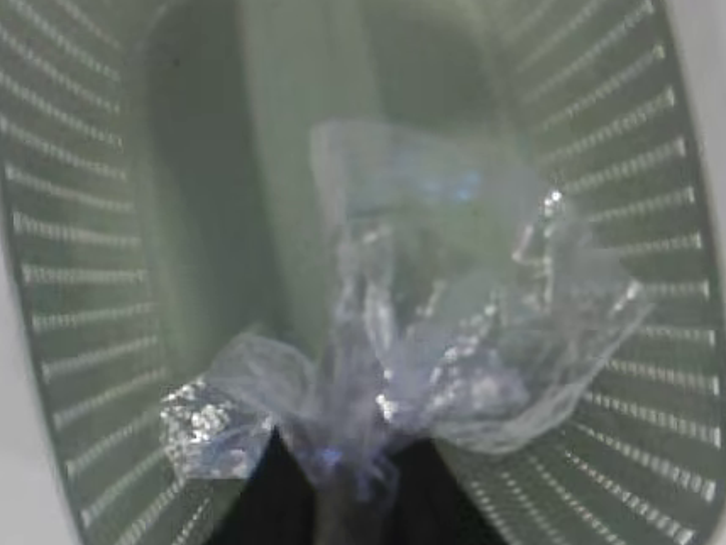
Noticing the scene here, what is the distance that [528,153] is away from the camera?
0.28 meters

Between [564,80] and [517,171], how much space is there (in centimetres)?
3.7

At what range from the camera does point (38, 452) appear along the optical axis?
0.875 feet

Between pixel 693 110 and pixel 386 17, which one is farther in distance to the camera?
pixel 386 17

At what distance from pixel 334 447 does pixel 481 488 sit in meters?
0.16

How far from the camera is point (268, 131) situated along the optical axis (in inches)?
11.00

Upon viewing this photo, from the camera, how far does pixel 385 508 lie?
3.93 inches

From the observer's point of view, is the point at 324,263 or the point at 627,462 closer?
the point at 627,462

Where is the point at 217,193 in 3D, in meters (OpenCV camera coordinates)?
(-0.049, -0.026, 0.277)

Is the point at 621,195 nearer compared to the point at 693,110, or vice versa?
the point at 693,110

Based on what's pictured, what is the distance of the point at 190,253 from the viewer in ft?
0.90

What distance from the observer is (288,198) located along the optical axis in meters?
0.28

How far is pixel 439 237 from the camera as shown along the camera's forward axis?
27.9 cm

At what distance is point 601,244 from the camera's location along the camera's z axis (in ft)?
0.81

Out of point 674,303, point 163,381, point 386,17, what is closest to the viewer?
point 674,303

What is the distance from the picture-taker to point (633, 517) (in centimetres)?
21.4

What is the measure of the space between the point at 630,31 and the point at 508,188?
7.2 centimetres

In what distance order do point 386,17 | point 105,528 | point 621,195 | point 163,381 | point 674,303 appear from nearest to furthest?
point 105,528 → point 674,303 → point 621,195 → point 163,381 → point 386,17

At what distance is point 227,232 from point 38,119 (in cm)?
7.8

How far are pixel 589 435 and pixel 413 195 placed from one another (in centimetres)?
9.6

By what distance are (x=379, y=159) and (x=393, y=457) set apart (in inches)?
7.40

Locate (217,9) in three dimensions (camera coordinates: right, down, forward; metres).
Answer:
(-0.049, -0.089, 0.281)

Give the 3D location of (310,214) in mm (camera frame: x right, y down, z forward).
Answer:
(-18, -20, 279)
